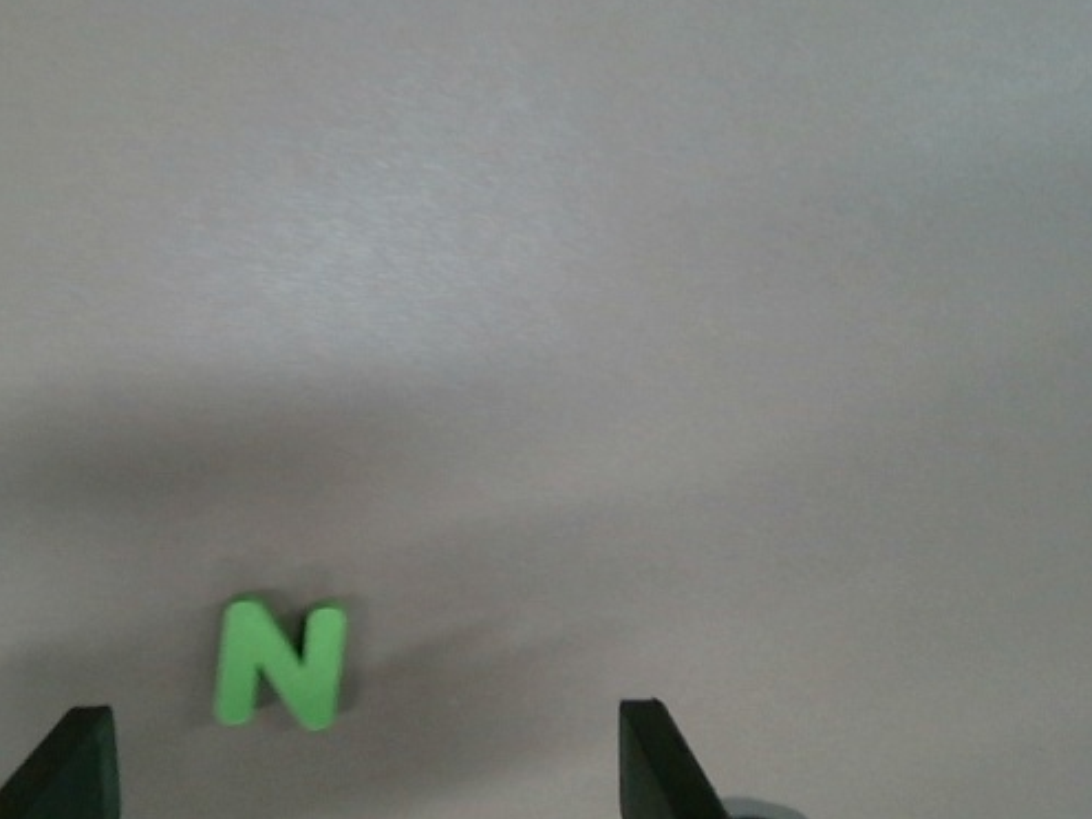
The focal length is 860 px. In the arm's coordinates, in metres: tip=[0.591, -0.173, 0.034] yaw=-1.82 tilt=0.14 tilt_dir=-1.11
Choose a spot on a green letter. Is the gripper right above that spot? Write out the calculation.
Green letter: at (305, 678)
Where the gripper would land: (361, 641)
Error right in the image ≈ -0.014 m
Error up in the image ≈ -0.007 m
Image right, in the arm's axes = (cos(yaw), sin(yaw)) = (cos(-1.82), sin(-1.82)) = (-0.247, -0.969)
Image up, in the arm's axes = (-sin(yaw), cos(yaw)) = (0.969, -0.247)
Move = error right × image right + error up × image up = -0.014 × (-0.247, -0.969) + (-0.007) × (0.969, -0.247) = (-0.003, 0.015) m
New position = tip + move = (0.591, -0.173) + (-0.003, 0.015) = (0.588, -0.158) m
Distance to move = √((-0.003)² + 0.015²) = 0.015 m
Lined up (within 0.02 m)? 0.015 < 0.02, so yes
